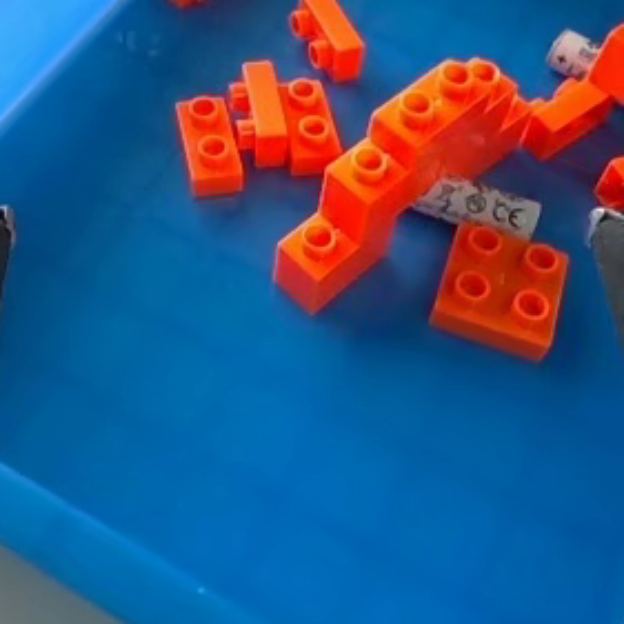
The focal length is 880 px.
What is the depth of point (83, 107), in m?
0.273
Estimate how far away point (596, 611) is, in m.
0.189
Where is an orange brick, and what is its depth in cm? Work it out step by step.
Location: (502, 285)
Endpoints: (445, 273), (557, 309)
Size in the image = √((557 - 445)² + (309 - 273)²) = 118 px
True size ≈ 2.9 cm
Depth = focal length · true size / size in the image = 880 · 2.9 / 118 = 21.6 cm
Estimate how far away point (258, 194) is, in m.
0.256
